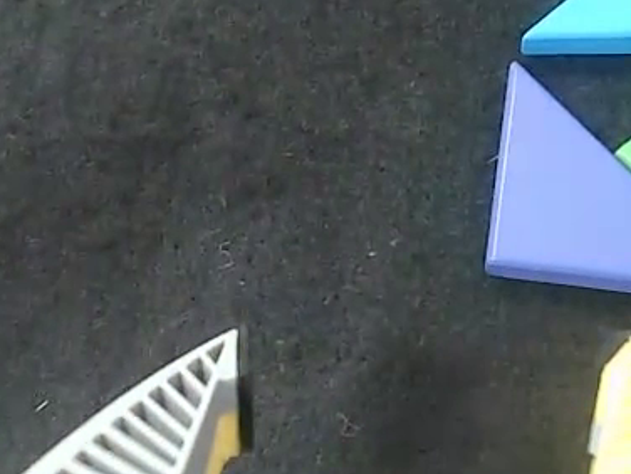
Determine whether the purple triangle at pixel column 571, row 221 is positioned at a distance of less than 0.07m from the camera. no
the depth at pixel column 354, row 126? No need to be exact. 0.18m
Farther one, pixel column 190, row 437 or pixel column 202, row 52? pixel column 202, row 52
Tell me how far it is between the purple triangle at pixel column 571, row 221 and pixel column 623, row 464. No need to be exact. 0.06m
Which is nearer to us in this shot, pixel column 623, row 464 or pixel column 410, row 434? pixel column 623, row 464
